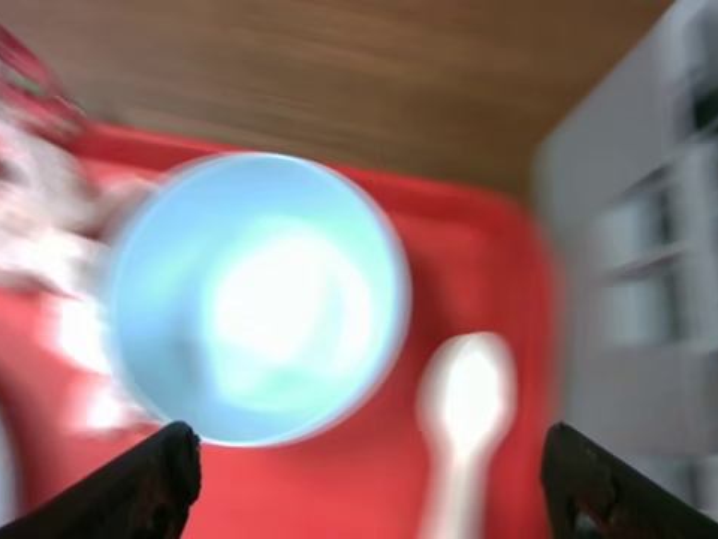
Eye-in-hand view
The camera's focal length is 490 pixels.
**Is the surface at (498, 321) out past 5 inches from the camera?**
Yep.

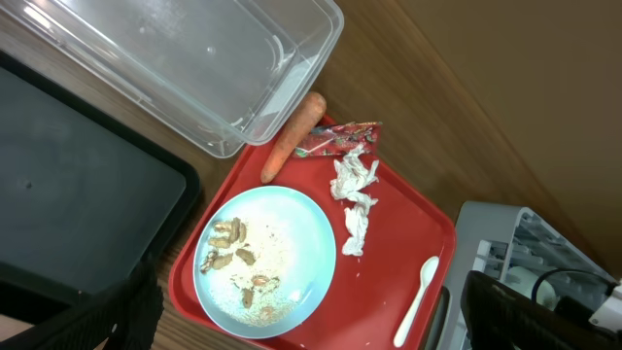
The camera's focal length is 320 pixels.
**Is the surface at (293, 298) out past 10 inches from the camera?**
Yep.

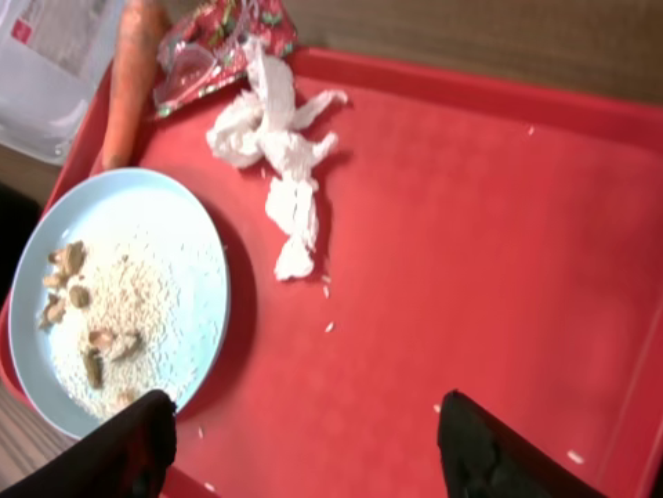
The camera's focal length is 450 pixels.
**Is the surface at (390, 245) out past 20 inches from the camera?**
Nope.

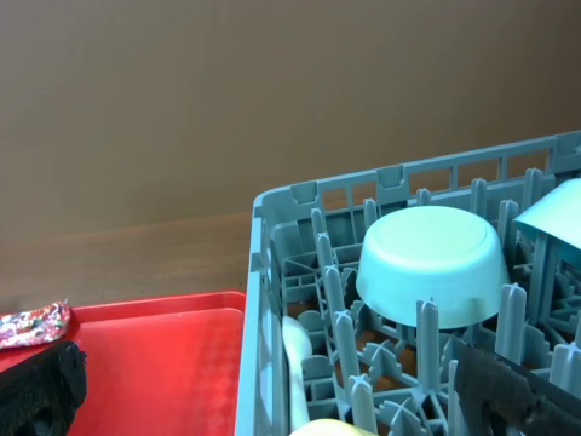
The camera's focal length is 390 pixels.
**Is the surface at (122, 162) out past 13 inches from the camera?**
Yep.

